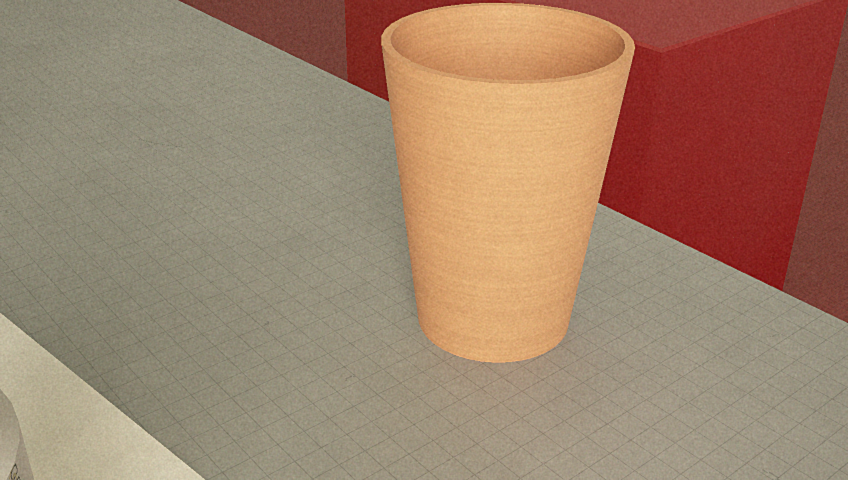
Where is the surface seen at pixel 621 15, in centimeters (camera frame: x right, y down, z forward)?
(28.6, -32.5, 138.6)

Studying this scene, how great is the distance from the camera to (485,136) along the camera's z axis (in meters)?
0.28

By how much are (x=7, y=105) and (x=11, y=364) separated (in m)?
0.26

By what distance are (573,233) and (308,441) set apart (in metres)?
0.11

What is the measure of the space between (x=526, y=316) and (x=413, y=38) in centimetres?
10.3

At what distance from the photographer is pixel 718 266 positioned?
1.292 ft

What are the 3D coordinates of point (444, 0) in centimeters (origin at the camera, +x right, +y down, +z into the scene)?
(3.4, -39.2, 156.6)

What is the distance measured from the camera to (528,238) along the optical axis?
0.31 metres

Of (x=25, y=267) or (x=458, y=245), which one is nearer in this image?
(x=458, y=245)

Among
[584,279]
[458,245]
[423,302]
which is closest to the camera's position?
[458,245]

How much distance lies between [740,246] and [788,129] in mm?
208

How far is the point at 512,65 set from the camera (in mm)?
348

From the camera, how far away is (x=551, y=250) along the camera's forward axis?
1.024 ft

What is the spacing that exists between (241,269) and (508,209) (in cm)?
13.8

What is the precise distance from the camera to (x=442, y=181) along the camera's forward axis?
0.983 feet

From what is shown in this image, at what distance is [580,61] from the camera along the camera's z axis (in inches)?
13.15

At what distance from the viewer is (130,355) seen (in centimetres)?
33.9

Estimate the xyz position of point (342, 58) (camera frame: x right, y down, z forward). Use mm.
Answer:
(-254, -567, 2990)

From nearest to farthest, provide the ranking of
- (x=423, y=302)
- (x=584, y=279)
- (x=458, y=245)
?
1. (x=458, y=245)
2. (x=423, y=302)
3. (x=584, y=279)

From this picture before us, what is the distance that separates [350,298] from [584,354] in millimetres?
93

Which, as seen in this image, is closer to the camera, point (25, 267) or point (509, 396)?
point (509, 396)

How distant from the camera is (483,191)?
295mm

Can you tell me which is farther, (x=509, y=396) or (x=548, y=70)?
(x=548, y=70)
